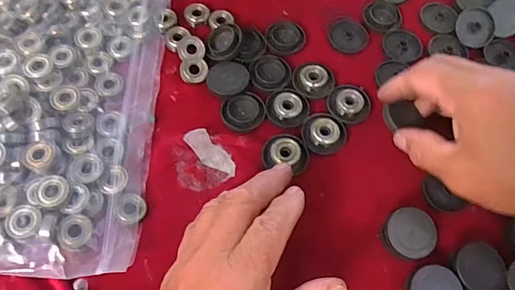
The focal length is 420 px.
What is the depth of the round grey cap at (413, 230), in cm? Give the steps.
Opposite edges: (382, 233), (437, 233)
Actual size ≈ 3.7 cm
Size in the image = 437 - 382 = 55 px
Depth = focal length × actual size / size in the image = 420 × 3.7 / 55 = 28.3 cm
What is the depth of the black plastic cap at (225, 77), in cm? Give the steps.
Opposite edges: (205, 80), (250, 79)
Actual size ≈ 3.5 cm
Size in the image = √((250 - 205)² + (80 - 79)²) = 45 px
Depth = focal length × actual size / size in the image = 420 × 3.5 / 45 = 32.7 cm
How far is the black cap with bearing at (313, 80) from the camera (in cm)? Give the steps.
Opposite edges: (292, 80), (335, 80)
Actual size ≈ 3.4 cm
Size in the image = 335 - 292 = 43 px
Depth = focal length × actual size / size in the image = 420 × 3.4 / 43 = 33.2 cm
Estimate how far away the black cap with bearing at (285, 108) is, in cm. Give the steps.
Opposite edges: (266, 108), (310, 108)
Actual size ≈ 3.4 cm
Size in the image = 310 - 266 = 44 px
Depth = focal length × actual size / size in the image = 420 × 3.4 / 44 = 32.5 cm
